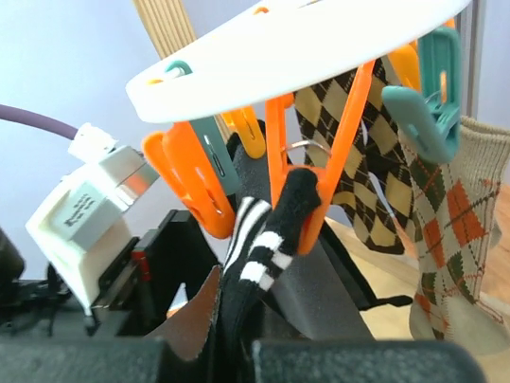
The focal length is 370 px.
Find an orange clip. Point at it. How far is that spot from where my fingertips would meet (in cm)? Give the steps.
Where the fingertips would meet: at (227, 276), depth ~ 14.9 cm
Orange clip: at (174, 152), depth ~ 14.5 cm
Ahead = object depth - fingertip depth = 14.5 - 14.9 = -0.4 cm
Right of the fingertips ~ -2.1 cm
Down from the fingertips ~ -4.9 cm
Straight-line distance = sqrt(ahead**2 + right**2 + down**2) = sqrt((-0.4)**2 + (-2.1)**2 + (-4.9)**2) = 5.3 cm
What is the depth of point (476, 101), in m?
0.619
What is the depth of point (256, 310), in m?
0.095
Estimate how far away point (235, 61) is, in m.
0.088
